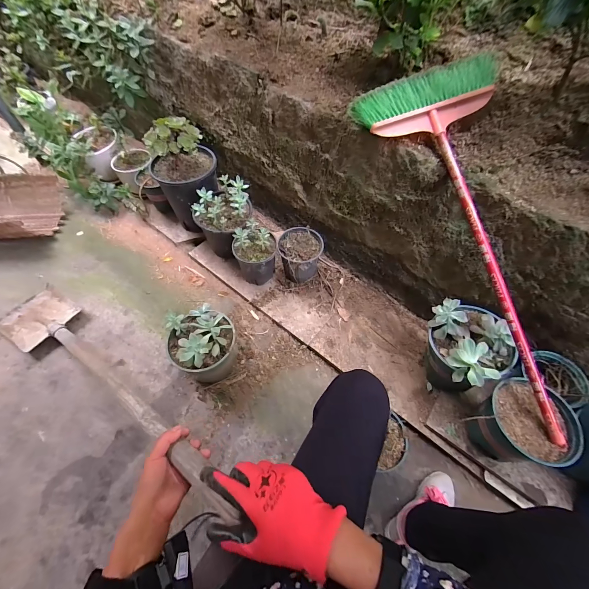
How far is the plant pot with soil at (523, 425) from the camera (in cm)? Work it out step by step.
Edge pixels: (465, 423), (581, 423)
Physical size: about 27.7 cm
Size in pixels = 581 - 465 = 116 px
Focal length: about 280 px
Distance from the camera = focal length * physical size / size in pixels = 280 * 27.7 / 116 = 66.9 cm
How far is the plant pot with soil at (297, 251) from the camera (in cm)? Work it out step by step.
Edge pixels: (300, 227), (300, 283)
Physical size: about 21.2 cm
Size in pixels = 283 - 227 = 56 px
Distance from the camera = focal length * physical size / size in pixels = 280 * 21.2 / 56 = 106.0 cm
